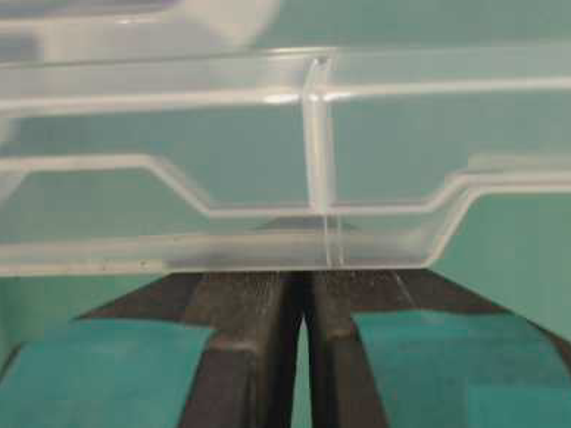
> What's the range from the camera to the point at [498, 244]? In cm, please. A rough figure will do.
Estimated at 34 cm.
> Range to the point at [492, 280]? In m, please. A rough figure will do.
The depth is 0.34 m.
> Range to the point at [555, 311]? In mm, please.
Somewhere near 341 mm.
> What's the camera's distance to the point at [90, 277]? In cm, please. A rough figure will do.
35 cm.
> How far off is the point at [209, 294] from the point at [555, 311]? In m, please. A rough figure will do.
I get 0.27 m.
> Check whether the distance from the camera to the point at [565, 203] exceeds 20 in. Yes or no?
no
